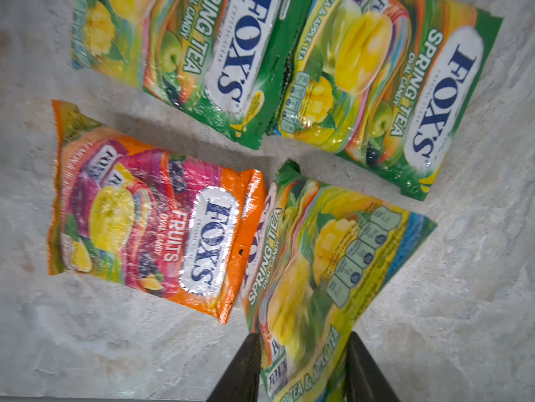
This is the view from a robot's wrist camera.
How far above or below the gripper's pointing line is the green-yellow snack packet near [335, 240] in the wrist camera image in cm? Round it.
3 up

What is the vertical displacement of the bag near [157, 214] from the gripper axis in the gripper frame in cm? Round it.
1 up

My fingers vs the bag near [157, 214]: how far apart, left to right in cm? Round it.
11 to the left

